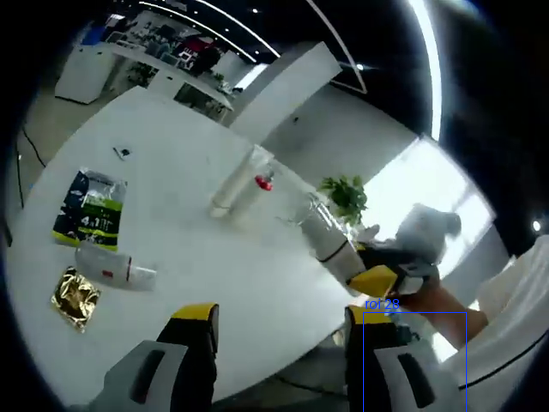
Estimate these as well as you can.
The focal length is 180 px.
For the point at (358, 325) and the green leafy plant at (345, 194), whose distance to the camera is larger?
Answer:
The green leafy plant at (345, 194) is deeper.
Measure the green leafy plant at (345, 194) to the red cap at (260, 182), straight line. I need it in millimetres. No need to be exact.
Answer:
Straight line: 881 mm.
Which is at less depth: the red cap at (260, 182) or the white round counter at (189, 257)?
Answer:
The white round counter.
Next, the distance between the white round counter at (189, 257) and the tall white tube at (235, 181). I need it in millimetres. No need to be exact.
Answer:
About 165 mm.
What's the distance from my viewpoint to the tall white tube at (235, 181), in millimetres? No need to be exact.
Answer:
It's roughly 334 mm from the lens.
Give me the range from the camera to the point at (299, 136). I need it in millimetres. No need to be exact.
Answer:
3090 mm from the camera.
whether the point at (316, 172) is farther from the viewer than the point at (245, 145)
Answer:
Yes
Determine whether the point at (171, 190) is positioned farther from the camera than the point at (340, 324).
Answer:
No
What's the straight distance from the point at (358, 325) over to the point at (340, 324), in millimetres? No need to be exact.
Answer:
Roughly 480 mm.
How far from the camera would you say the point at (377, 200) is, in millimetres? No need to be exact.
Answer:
Maybe 2325 mm.
